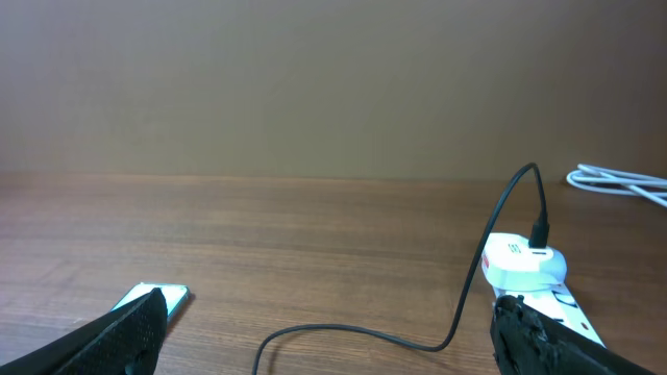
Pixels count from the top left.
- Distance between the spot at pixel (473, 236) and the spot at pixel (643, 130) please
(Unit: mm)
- 363 millimeters
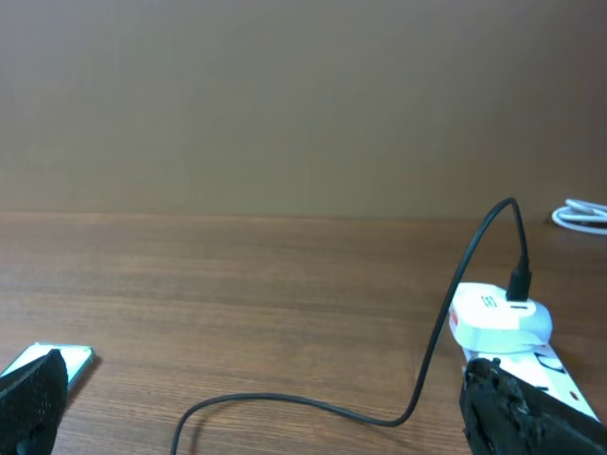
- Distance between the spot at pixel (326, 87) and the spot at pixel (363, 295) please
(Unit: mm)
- 288 millimeters
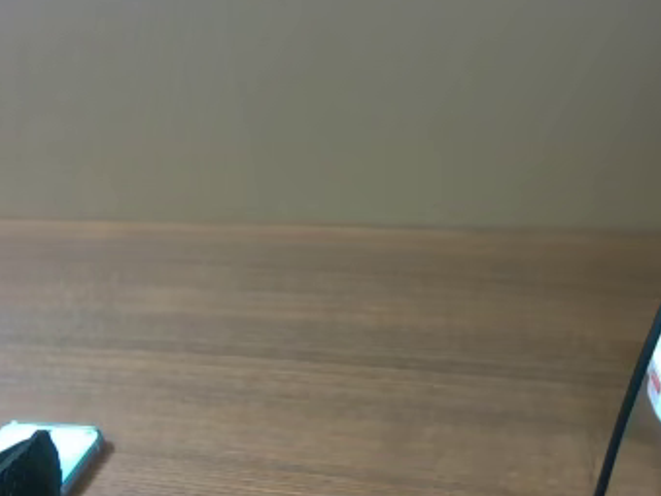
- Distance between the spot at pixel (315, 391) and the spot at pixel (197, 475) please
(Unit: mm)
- 94 millimeters
